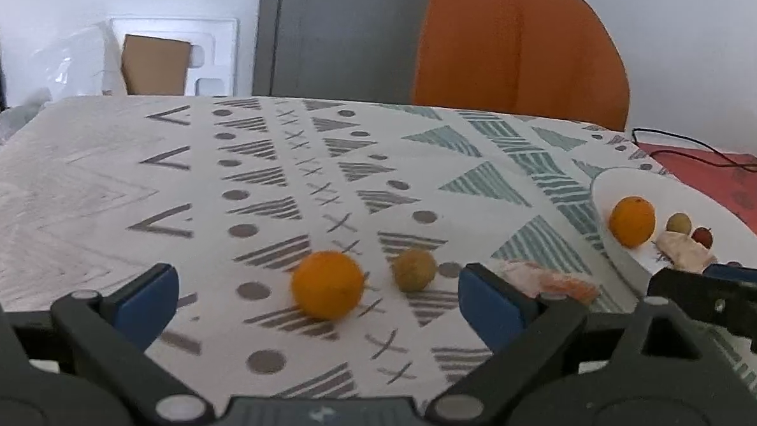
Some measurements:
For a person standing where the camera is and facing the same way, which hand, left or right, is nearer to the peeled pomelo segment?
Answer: right
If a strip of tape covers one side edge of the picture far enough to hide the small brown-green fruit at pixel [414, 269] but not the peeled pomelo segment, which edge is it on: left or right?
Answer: left
